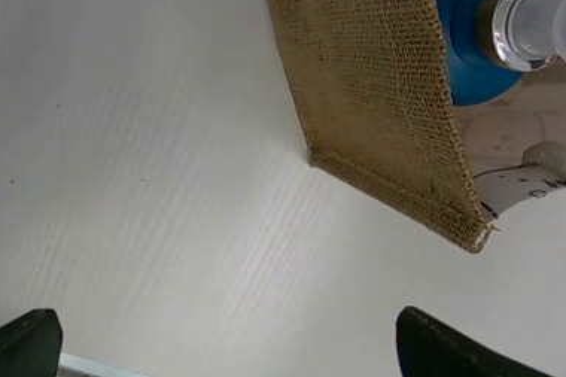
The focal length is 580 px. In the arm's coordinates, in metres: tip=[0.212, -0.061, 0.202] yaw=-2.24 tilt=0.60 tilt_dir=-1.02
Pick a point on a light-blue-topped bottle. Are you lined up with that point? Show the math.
Light-blue-topped bottle: pixel (514, 17)
Spot straight below the gripper: (148, 179)
Gap right in the image ≈ 0.091 m
Gap up in the image ≈ 0.076 m
Image right, in the arm's axes = (cos(yaw), sin(yaw)) = (cos(-2.24), sin(-2.24)) = (-0.620, -0.784)
Image up, in the arm's axes = (-sin(yaw), cos(yaw)) = (0.784, -0.620)
Move = gap right × image right + gap up × image up = 0.091 × (-0.620, -0.784) + 0.076 × (0.784, -0.620) = (0.003, -0.118) m
Goal = tip + move = (0.212, -0.061) + (0.003, -0.118) = (0.215, -0.179) m
Length of the move = √(0.003² + (-0.118)²) = 0.118 m
Lined up (within 0.02 m)? 0.118 ≥ 0.02, so no
